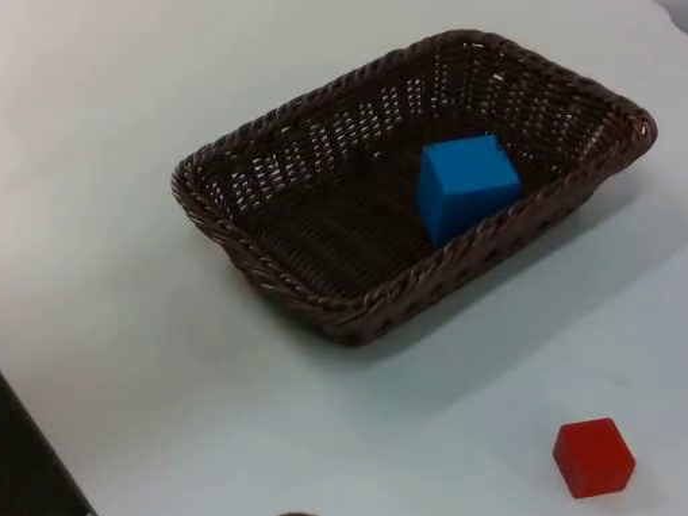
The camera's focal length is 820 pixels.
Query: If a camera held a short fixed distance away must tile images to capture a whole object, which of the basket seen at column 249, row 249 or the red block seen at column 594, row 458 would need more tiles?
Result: the basket
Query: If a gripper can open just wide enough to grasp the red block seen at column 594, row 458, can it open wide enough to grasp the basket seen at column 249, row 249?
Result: no
